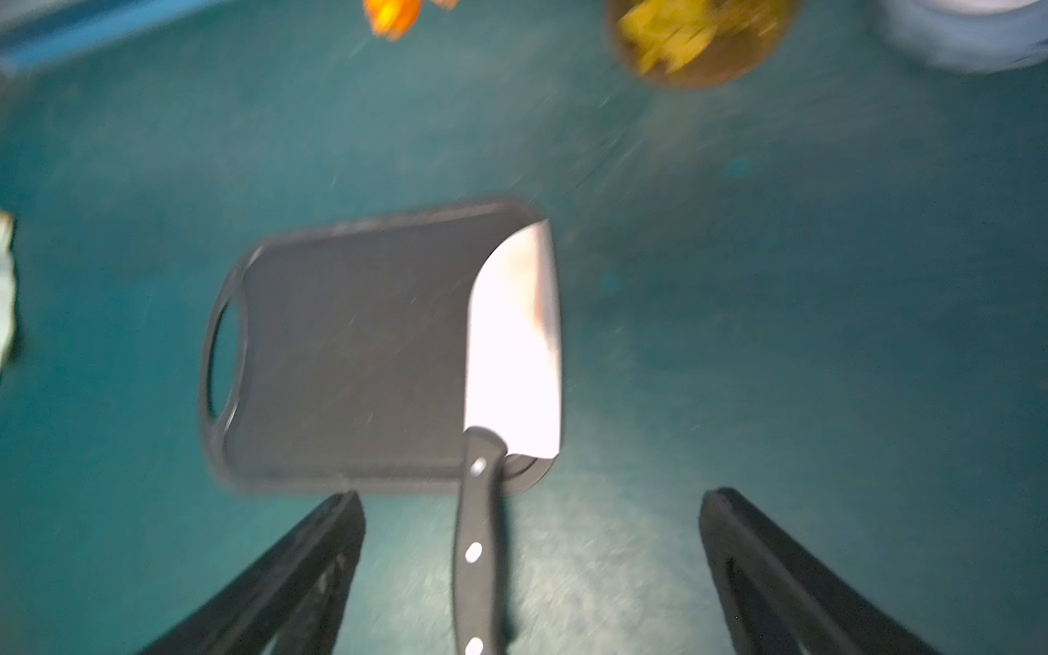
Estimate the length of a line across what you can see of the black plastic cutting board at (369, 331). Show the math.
Real size ≈ 20.8 cm
Opposite edges: (369, 220), (371, 491)
Size in the image = √((371 − 369)² + (491 − 220)²) = 271 px
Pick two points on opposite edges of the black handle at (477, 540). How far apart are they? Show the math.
Real size ≈ 2.9 cm
Opposite edges: (455, 540), (498, 541)
Size in the image = √((498 − 455)² + (541 − 540)²) = 43 px
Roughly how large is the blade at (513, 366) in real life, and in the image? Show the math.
Real size ≈ 15.5 cm
Opposite edges: (512, 453), (517, 232)
Size in the image = √((517 − 512)² + (453 − 232)²) = 221 px
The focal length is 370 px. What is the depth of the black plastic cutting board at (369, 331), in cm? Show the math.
Depth = focal length × real size ÷ size in the image = 370 × 20.8 ÷ 271 = 28.4 cm
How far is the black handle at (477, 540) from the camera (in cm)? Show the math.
Depth = focal length × real size ÷ size in the image = 370 × 2.9 ÷ 43 = 25.0 cm
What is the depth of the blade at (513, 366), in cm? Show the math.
Depth = focal length × real size ÷ size in the image = 370 × 15.5 ÷ 221 = 26.0 cm
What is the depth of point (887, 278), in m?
0.232
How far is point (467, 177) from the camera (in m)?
0.314
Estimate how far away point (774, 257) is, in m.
0.249
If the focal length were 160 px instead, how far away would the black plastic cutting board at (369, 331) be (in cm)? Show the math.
Depth = focal length × real size ÷ size in the image = 160 × 20.8 ÷ 271 = 12.3 cm
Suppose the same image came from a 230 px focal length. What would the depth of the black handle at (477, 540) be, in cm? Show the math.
Depth = focal length × real size ÷ size in the image = 230 × 2.9 ÷ 43 = 15.5 cm
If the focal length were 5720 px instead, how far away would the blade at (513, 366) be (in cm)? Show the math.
Depth = focal length × real size ÷ size in the image = 5720 × 15.5 ÷ 221 = 401.2 cm
